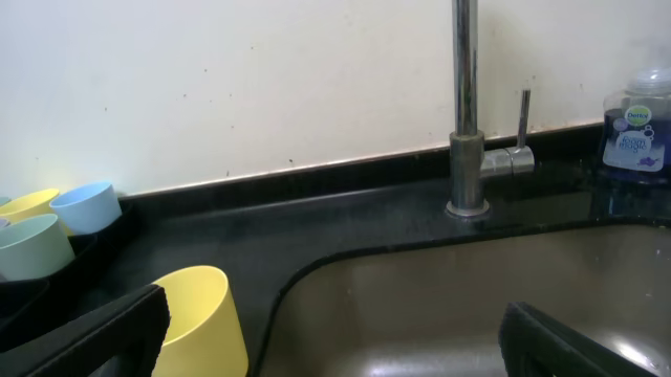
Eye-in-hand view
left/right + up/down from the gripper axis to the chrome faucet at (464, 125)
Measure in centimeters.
Right by 14.1 cm and down by 4.0 cm.
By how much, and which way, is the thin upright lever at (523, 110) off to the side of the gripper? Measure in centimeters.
Right by 20.2 cm.
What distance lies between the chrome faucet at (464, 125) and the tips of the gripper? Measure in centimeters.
34.0 cm.
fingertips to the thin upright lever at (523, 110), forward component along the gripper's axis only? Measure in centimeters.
30.6 cm.
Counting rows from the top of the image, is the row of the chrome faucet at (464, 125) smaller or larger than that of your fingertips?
Smaller.
